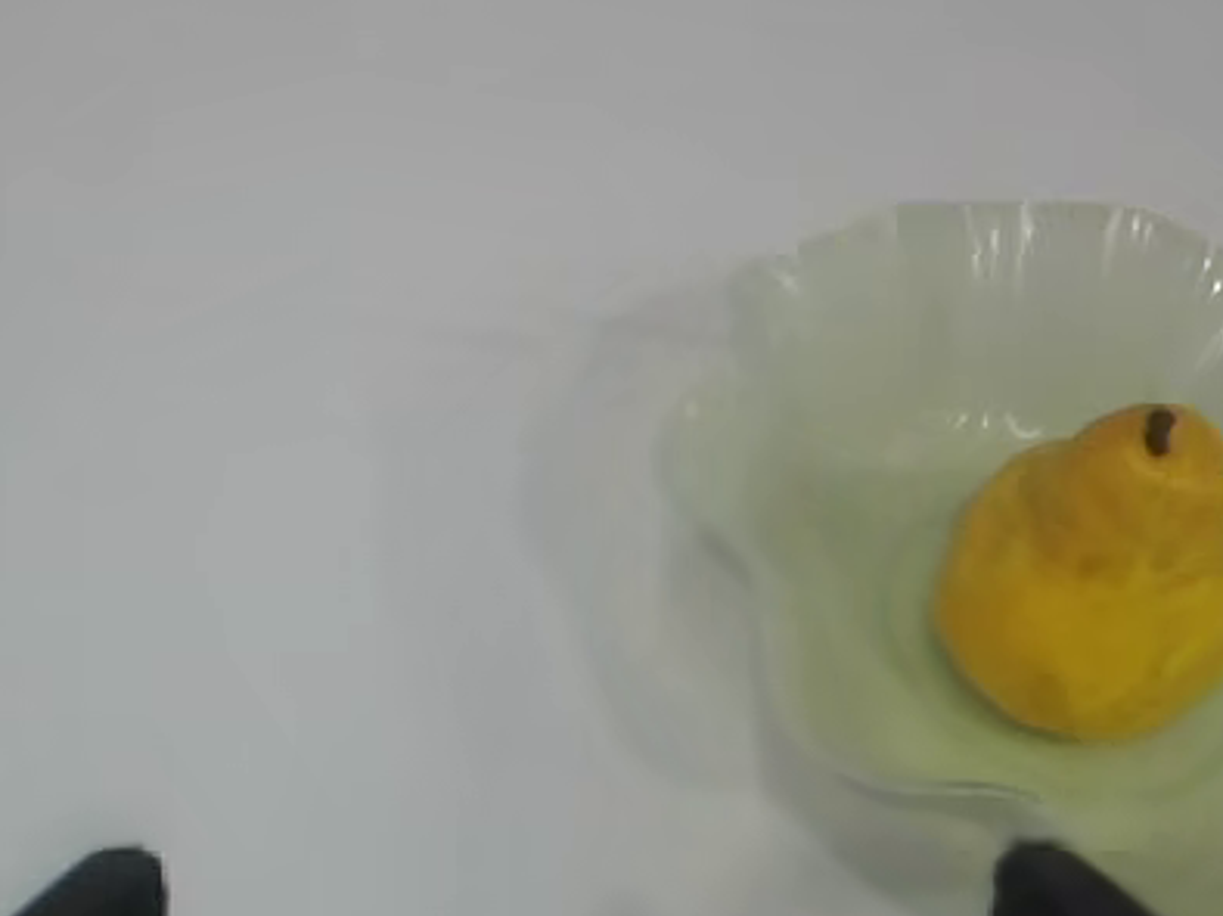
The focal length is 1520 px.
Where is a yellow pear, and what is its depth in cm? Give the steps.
Pixel: (1103, 588)
Endpoints: (1040, 444), (1163, 723)
Apparent size = sqrt((1163 - 1040)^2 + (723 - 444)^2) = 305 px
Physical size: about 6.8 cm
Depth = focal length * physical size / apparent size = 1520 * 6.8 / 305 = 33.9 cm
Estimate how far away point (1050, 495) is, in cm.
33.1
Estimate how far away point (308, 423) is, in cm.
40.2
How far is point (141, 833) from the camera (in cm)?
32.2
